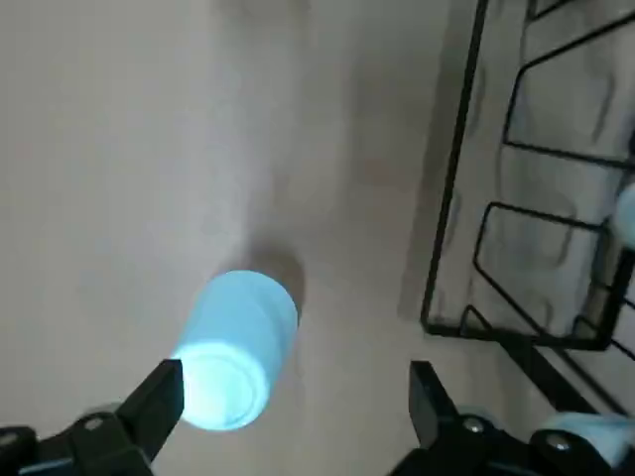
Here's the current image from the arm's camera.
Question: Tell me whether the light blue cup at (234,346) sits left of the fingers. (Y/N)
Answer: Y

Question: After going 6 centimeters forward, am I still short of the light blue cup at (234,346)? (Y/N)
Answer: N

